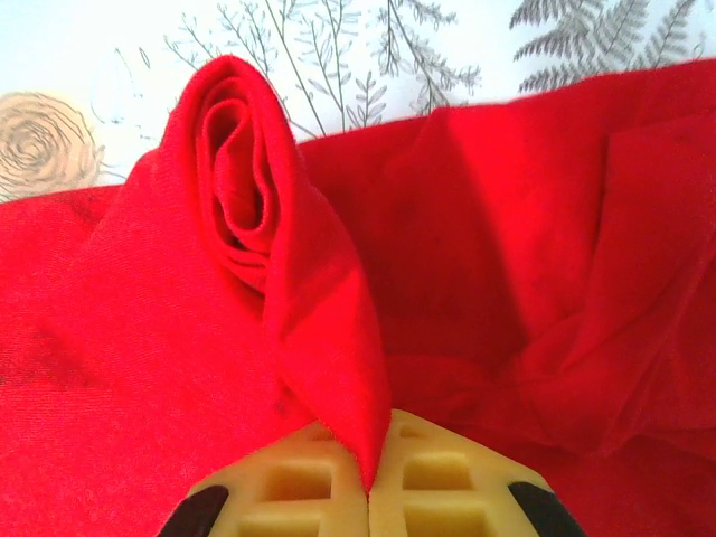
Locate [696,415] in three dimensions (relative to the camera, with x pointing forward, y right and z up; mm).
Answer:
(139, 108, -48)

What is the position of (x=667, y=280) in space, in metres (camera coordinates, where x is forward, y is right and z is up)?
(0.134, 0.095, -0.004)

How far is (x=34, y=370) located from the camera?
12.9cm

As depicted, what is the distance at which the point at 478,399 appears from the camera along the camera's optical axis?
0.460ft

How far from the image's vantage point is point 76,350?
0.420 ft

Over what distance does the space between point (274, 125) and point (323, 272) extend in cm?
2.4

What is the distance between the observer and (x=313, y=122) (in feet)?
0.520

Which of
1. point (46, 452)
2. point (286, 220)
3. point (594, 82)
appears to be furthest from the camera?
point (594, 82)

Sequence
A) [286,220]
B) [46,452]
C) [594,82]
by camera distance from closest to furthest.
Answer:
[286,220], [46,452], [594,82]

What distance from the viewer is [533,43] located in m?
0.173

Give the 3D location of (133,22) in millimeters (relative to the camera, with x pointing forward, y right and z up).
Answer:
(150, -79, 85)

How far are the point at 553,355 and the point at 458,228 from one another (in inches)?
2.03

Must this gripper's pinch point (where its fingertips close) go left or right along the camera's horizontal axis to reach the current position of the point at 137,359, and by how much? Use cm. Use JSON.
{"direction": "left", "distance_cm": 6.7}

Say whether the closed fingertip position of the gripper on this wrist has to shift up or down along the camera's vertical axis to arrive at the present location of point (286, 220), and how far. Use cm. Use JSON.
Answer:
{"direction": "up", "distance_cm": 4.3}

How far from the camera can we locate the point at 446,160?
0.154 meters

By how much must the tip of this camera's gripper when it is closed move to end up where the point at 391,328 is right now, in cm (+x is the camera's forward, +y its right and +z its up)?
(5.3, 0.9, 1.5)

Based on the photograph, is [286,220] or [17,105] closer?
[286,220]

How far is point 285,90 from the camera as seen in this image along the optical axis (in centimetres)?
15.7

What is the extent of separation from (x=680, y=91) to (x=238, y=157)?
0.184 m

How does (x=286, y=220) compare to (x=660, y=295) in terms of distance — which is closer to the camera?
(x=286, y=220)

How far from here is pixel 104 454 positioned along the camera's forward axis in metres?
0.134

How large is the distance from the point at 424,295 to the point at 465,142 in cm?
5.7

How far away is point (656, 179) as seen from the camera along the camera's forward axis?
0.146 m

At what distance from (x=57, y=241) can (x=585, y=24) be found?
0.694 ft

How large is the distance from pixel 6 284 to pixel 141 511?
0.267ft

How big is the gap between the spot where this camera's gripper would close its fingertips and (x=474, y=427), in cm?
5.9

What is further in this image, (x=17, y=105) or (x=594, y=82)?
(x=594, y=82)
